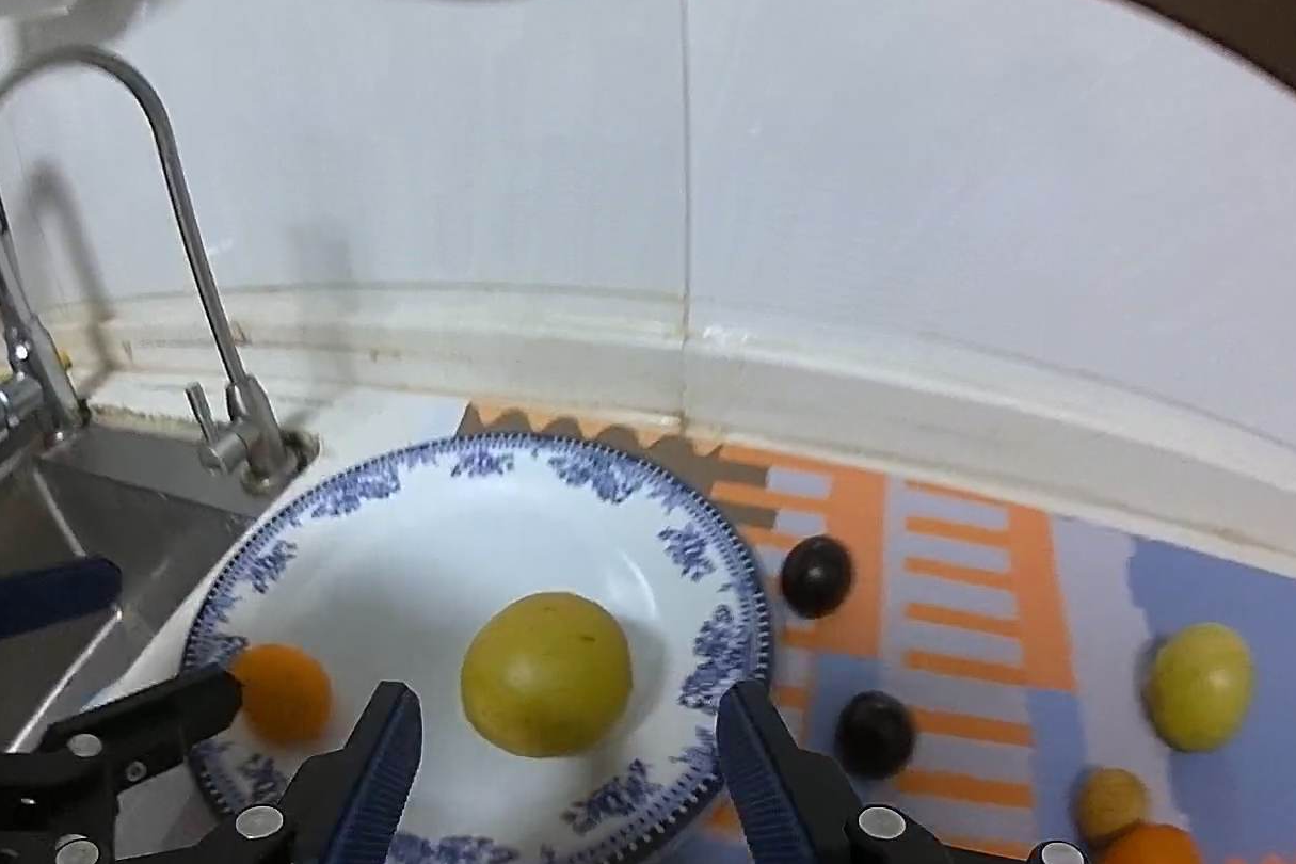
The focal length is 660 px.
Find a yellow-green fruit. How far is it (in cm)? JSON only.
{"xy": [544, 681], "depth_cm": 16.8}
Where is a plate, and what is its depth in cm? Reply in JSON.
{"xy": [384, 565], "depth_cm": 26.2}
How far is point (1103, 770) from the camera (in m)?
0.161
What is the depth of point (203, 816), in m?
0.179
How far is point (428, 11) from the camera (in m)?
0.239
